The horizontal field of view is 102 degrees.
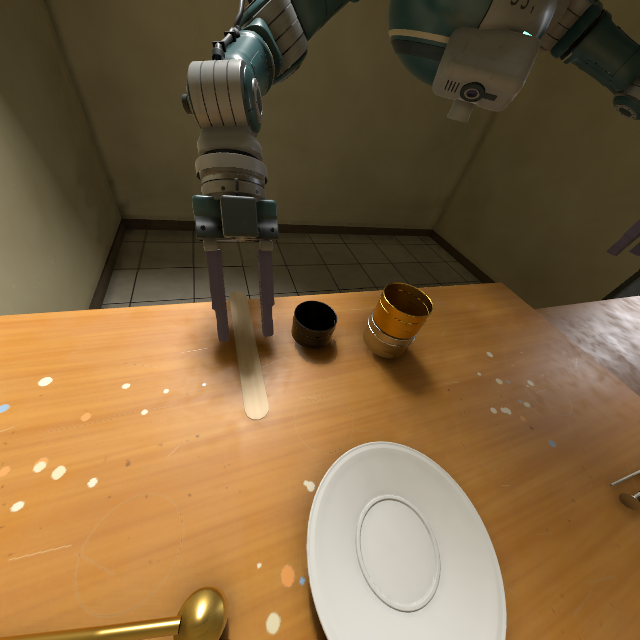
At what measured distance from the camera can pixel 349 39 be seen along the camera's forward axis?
159.3 cm

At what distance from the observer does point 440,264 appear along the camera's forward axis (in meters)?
2.55

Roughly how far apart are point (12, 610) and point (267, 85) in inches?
20.64

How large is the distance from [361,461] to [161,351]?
241 millimetres

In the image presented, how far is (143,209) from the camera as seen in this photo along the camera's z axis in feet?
6.24

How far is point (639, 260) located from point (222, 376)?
7.867ft

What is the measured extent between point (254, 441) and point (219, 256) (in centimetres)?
18.8

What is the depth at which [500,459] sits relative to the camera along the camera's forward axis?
278mm

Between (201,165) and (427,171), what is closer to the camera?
(201,165)

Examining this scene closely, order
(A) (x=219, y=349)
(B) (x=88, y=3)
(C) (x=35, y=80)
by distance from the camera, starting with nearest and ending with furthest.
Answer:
(A) (x=219, y=349) < (C) (x=35, y=80) < (B) (x=88, y=3)

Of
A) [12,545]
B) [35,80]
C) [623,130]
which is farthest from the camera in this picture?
[623,130]

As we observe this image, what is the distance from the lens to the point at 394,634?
6.60 inches

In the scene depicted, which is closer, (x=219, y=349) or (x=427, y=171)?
(x=219, y=349)

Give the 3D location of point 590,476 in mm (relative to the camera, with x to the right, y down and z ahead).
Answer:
(298, 173, 284)

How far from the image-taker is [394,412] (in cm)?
29.2

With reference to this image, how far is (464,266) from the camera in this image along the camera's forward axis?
2.60 m

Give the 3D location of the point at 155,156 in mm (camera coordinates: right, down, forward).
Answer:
(-1089, -1082, 1704)

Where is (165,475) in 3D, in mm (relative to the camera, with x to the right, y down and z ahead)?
(-127, 128, 211)

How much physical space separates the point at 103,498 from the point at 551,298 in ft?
8.60

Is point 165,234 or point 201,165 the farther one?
point 165,234

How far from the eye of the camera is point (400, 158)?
223.3 cm

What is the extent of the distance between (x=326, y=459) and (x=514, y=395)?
0.28m

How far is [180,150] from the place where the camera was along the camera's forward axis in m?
1.72
